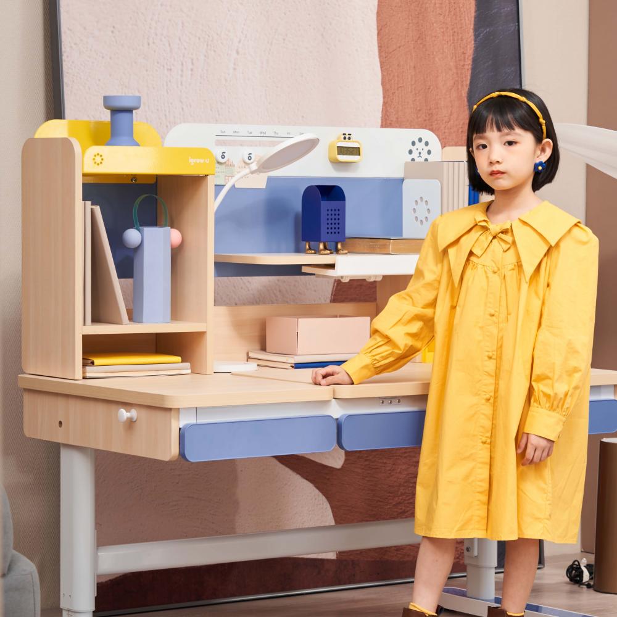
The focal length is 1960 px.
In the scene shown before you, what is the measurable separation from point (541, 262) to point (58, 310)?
0.95 meters

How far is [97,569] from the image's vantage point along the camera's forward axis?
13.1ft

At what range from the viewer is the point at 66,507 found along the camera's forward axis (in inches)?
149

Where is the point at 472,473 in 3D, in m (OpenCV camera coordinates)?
(0.30, 0.31, 3.63)

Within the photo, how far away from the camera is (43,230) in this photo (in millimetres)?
3913

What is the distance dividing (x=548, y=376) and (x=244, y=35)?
1.84 m

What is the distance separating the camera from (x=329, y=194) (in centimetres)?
456

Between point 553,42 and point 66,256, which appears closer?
point 66,256

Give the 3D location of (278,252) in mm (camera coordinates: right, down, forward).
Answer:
(-72, -136, 4731)

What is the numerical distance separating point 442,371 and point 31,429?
855 mm

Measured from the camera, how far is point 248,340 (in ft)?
15.1

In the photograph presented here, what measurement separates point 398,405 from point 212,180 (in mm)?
626

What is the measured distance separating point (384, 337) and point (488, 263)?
286 mm

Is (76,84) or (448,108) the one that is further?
(448,108)

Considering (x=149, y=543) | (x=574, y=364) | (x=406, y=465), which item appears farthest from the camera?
(x=406, y=465)

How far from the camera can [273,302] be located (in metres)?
5.22

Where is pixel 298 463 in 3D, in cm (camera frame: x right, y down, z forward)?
(-3, 42, 532)

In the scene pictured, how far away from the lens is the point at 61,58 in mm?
4578

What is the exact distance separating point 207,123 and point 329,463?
3.43 ft

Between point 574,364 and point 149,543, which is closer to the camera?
point 574,364

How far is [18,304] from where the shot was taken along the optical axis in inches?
182

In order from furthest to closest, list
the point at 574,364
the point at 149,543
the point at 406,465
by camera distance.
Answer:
the point at 406,465 → the point at 149,543 → the point at 574,364

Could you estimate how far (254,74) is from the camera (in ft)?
16.6
